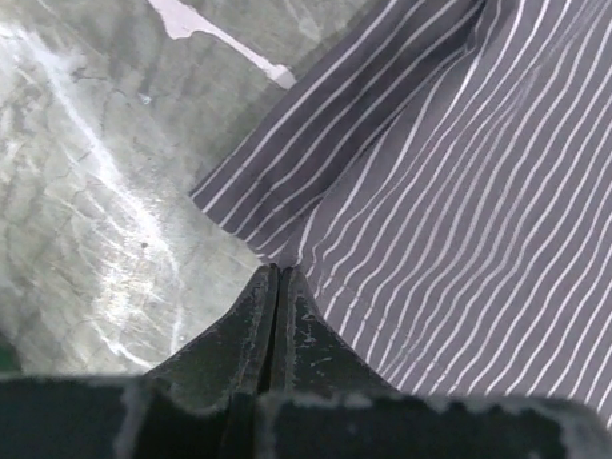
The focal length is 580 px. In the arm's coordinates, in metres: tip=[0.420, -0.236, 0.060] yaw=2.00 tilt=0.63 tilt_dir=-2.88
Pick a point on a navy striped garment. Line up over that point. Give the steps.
Navy striped garment: pixel (547, 163)
Where the gripper would land: (274, 231)
Offset right in the image ~ 0.091 m
Offset up in the image ~ 0.022 m
Image right, in the arm's axes = (cos(yaw), sin(yaw)) = (cos(2.00), sin(2.00)) = (-0.416, 0.909)
Image up, in the arm's axes = (-sin(yaw), cos(yaw)) = (-0.909, -0.416)
Move = offset right * image right + offset up * image up = 0.091 * (-0.416, 0.909) + 0.022 * (-0.909, -0.416) = (-0.058, 0.074) m
New position = tip + move = (0.420, -0.236) + (-0.058, 0.074) = (0.362, -0.162) m
Length of the move = sqrt((-0.058)**2 + 0.074**2) = 0.094 m
Lined up before moving (within 0.02 m)? 0.094 >= 0.02, so no
